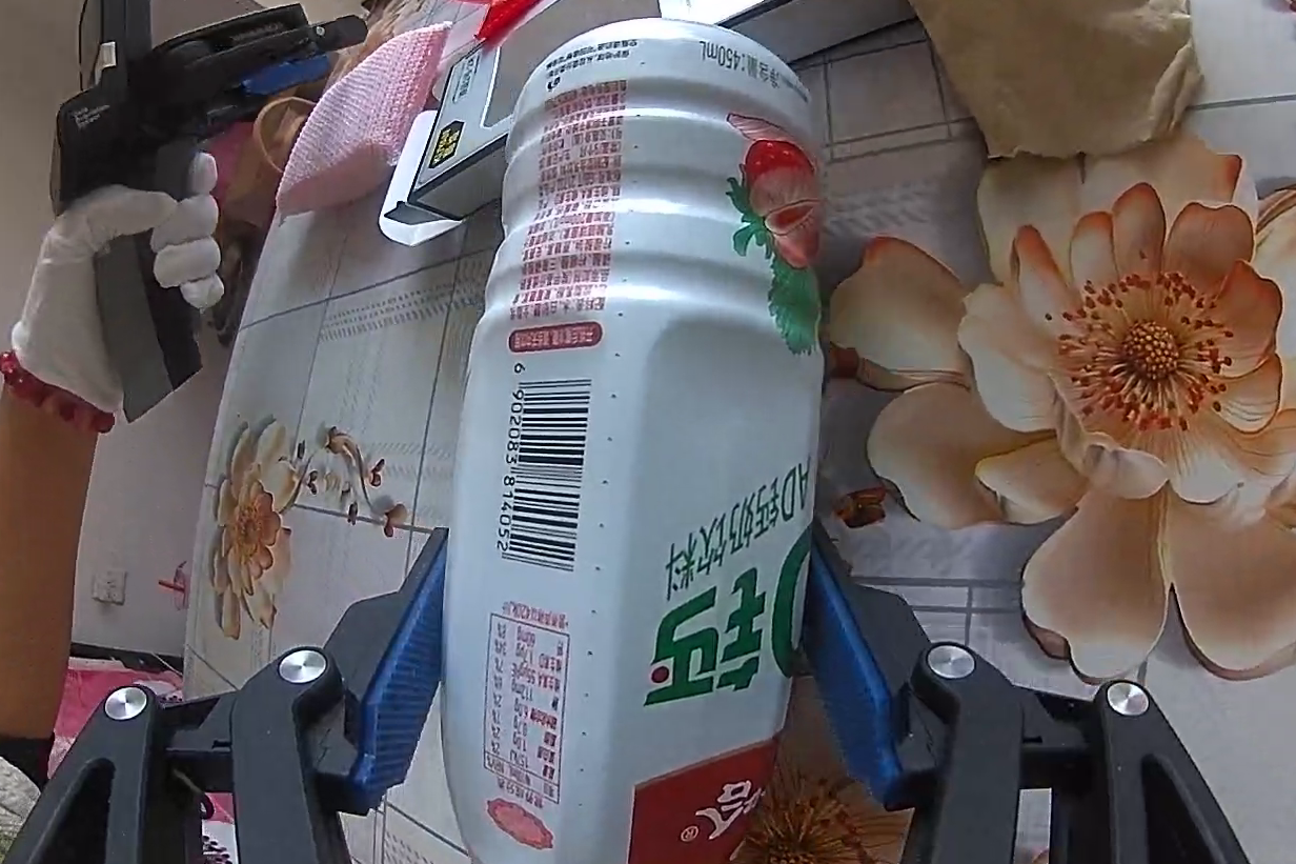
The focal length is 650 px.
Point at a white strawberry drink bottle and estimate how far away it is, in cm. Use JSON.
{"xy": [642, 389], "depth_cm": 8.5}
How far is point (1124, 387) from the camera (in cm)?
9.2
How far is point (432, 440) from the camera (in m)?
0.203
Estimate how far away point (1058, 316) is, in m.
0.103
